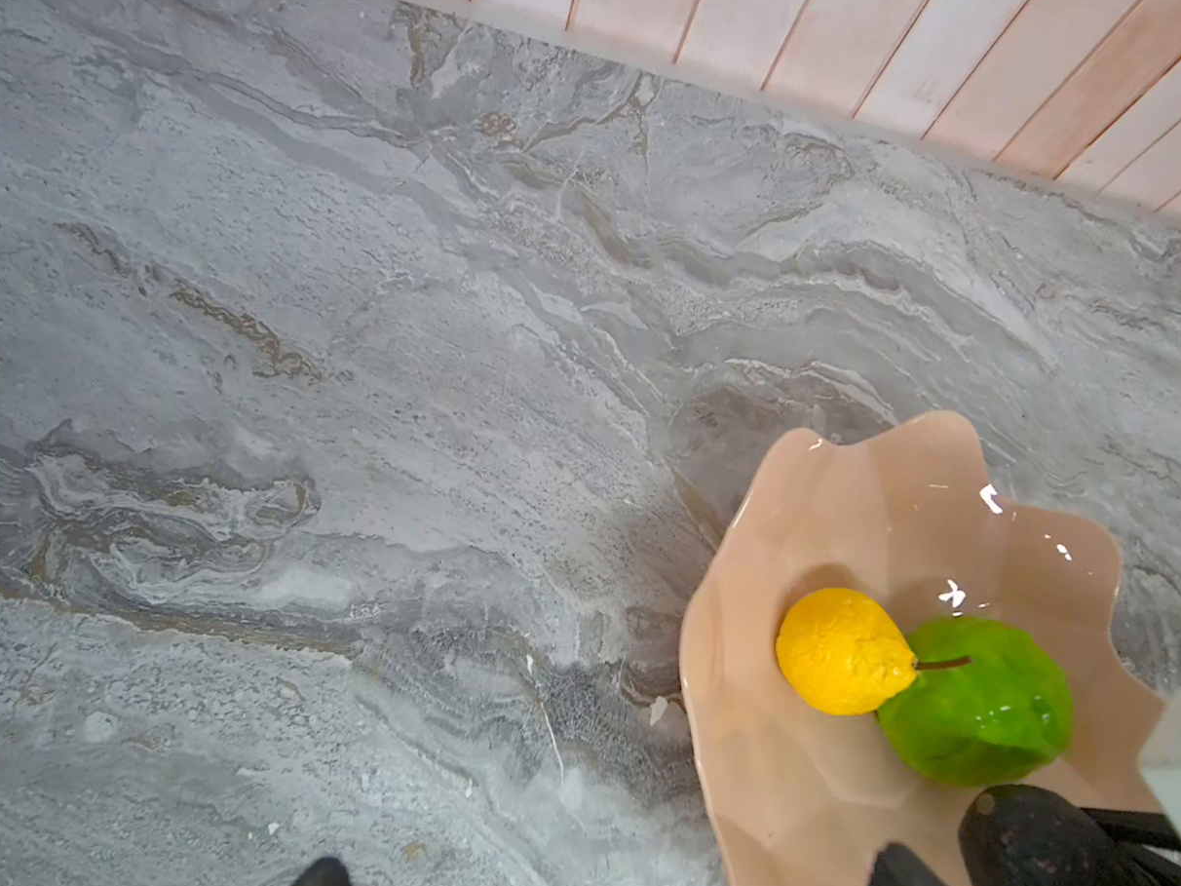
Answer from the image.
Does the small yellow plastic fruit near <846, 659> have to shift right or left so it's in the horizontal middle of the photo?
Answer: left
which way would the fruit bowl near <885, 517> have to go, left or right, to be in the middle of the frame horizontally?
Answer: left
Determine whether the fruit bowl near <885, 517> is down or up from the small yellow plastic fruit near <846, 659> in the image.
Answer: up
Is the small yellow plastic fruit near <846, 659> narrow enough to fit between fingers that open to 3 centimeters? Answer yes or no.
Answer: no
